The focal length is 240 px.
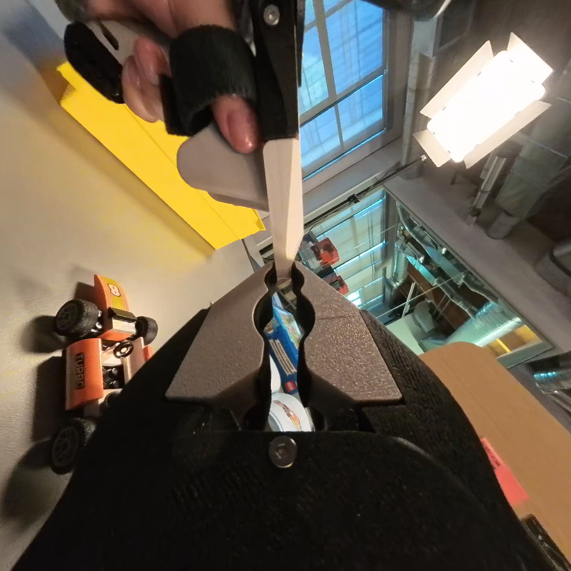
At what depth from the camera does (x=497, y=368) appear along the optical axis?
0.461 m

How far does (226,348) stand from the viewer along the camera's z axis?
0.260 feet

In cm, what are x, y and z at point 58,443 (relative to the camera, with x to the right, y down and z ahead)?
(-9.8, 6.8, 10.4)

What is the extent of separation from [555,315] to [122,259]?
10.947ft

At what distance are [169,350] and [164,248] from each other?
0.242 m

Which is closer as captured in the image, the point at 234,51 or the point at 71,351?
the point at 234,51

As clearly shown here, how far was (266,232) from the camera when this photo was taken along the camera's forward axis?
12.314 ft

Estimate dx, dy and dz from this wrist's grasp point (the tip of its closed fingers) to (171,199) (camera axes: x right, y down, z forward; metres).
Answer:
(-0.167, -0.111, 0.197)

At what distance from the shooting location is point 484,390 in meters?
0.440

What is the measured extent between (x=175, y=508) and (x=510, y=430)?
56.4 centimetres

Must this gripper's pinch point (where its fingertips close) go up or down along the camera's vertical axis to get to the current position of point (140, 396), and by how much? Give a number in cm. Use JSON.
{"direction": "down", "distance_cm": 4.4}

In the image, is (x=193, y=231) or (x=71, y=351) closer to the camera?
(x=71, y=351)

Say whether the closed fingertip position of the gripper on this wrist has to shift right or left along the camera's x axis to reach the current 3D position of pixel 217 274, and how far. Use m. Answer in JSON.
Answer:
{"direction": "left", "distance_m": 0.115}

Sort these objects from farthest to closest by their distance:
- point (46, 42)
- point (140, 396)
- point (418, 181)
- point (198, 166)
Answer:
1. point (418, 181)
2. point (46, 42)
3. point (198, 166)
4. point (140, 396)

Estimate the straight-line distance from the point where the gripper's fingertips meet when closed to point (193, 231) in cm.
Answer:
30.3

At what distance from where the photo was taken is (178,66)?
0.095m

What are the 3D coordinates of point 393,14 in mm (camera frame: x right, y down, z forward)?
(1080, -2712, 2399)

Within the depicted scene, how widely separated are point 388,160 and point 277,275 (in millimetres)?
4103

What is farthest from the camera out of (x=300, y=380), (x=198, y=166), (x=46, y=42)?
(x=46, y=42)

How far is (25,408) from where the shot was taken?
0.106 metres

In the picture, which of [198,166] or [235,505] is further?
[198,166]

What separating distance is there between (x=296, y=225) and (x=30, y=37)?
0.386m

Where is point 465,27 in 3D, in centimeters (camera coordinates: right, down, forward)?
(146.9, -210.8, 195.7)

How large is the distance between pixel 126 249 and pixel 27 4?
0.341 meters

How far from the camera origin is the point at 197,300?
29.5 centimetres

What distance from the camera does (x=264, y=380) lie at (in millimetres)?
74

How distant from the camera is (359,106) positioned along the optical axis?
3.133 meters
